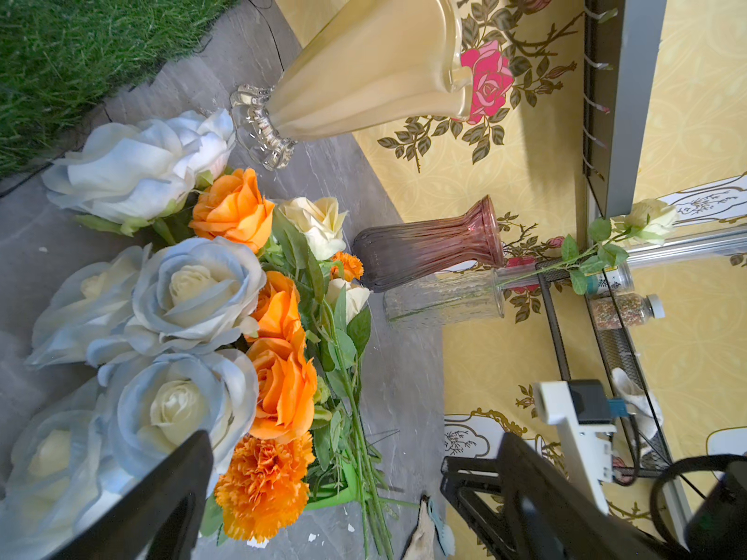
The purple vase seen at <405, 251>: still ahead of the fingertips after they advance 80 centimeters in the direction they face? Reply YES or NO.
NO
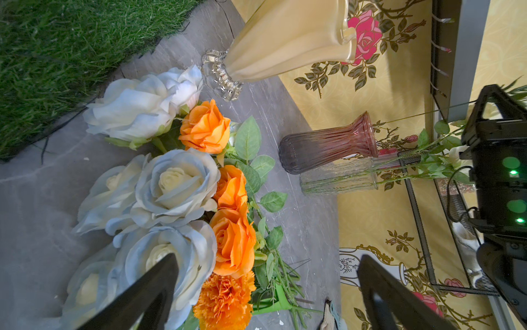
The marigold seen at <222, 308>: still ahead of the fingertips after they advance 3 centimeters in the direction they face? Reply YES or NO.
YES
